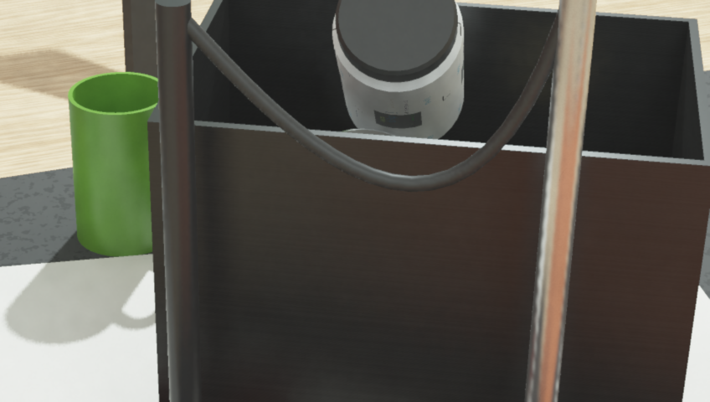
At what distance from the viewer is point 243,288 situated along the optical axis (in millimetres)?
943

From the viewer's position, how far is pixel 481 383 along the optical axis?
37.50 inches

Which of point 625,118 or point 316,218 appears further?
point 625,118

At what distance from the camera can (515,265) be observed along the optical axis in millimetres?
913

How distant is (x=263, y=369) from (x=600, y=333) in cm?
19.4

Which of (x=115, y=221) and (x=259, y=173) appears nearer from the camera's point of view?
(x=259, y=173)

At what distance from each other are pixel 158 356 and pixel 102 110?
30.1 centimetres

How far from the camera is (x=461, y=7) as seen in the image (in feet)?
3.459

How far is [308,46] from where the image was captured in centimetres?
108.1

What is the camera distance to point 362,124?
1.031 metres

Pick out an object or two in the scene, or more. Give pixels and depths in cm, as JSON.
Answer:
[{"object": "jar", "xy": [401, 64], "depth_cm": 93.1}]

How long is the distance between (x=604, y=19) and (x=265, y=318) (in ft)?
0.947

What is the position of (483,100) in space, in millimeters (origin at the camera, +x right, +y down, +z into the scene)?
(83, -64, 1083)

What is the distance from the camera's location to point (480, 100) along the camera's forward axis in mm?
1083

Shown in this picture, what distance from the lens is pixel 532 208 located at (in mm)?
895

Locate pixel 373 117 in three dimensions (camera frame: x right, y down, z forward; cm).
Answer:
(1.1, -5.0, 100.2)

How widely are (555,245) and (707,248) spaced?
425 millimetres
